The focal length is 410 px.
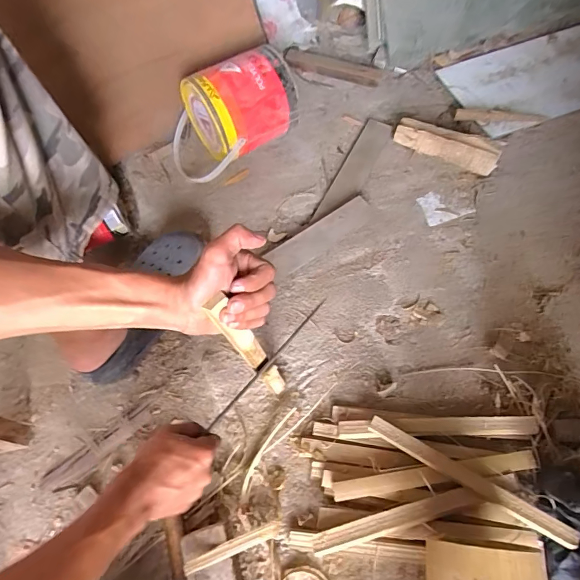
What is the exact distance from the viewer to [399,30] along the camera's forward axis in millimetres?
932

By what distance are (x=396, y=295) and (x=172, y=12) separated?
1.959 feet

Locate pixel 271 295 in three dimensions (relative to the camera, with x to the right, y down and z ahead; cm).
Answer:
(-1.8, 0.5, 40.7)

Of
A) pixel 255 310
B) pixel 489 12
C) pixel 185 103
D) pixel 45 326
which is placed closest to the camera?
pixel 45 326

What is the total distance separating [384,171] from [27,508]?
2.616ft

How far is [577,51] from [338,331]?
0.943 meters

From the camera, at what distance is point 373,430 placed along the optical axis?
55.4cm

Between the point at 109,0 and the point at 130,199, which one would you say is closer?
the point at 109,0

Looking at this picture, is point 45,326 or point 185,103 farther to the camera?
point 185,103

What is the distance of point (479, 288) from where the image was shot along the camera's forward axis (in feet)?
2.247

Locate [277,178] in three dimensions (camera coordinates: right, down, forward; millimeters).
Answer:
(-23, -211, 782)

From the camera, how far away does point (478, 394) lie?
0.601 metres

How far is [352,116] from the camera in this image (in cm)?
86.5

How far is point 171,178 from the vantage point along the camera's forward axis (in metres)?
0.771

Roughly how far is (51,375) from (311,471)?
0.435m

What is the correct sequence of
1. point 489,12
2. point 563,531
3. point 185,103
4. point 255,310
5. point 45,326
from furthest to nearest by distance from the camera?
point 489,12 → point 185,103 → point 563,531 → point 255,310 → point 45,326

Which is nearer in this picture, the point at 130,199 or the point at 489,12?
the point at 130,199

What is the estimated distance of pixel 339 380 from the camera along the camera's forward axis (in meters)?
0.616

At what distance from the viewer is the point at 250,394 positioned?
23.96 inches

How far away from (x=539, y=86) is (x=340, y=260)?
657 millimetres

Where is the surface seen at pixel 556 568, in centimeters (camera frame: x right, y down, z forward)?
(32.9, 34.4, 48.7)

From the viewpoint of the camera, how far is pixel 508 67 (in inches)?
37.58

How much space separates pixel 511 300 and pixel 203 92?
609 millimetres
